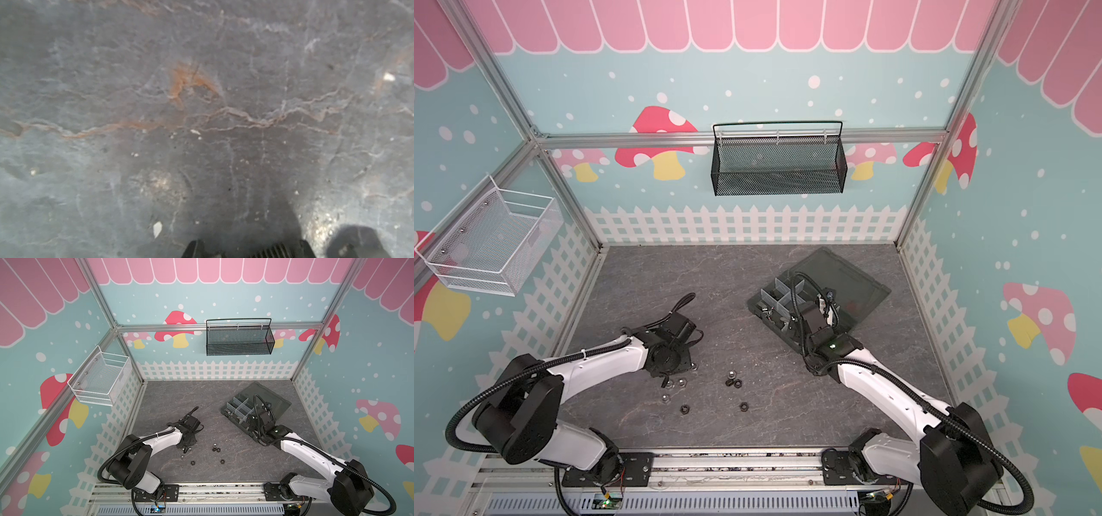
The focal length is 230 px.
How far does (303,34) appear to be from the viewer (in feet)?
0.254

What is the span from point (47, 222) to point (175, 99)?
74mm

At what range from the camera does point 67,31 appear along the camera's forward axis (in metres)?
0.093

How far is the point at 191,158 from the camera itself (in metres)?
0.094

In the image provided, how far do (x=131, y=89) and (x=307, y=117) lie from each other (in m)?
0.067

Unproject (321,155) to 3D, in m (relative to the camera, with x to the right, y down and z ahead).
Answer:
(0.045, 0.010, 0.084)

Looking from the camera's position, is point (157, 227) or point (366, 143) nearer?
point (366, 143)

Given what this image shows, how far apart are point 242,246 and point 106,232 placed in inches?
2.27

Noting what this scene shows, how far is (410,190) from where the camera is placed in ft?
0.263

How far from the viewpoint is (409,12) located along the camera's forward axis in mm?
69

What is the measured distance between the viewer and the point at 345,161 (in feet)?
0.272

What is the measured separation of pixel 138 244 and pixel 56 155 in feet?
0.154

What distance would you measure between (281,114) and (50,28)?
0.292 ft

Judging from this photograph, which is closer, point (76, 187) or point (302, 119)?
point (302, 119)

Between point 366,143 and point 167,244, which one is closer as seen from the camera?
point 366,143

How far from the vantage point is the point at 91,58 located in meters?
0.093

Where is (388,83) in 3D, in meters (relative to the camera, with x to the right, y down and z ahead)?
(0.068, -0.016, 0.075)

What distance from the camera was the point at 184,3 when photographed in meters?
0.083

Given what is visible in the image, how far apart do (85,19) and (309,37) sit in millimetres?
81

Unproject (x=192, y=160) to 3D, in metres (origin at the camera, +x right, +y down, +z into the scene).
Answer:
(-0.004, 0.011, 0.094)

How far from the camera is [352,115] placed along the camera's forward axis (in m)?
0.079
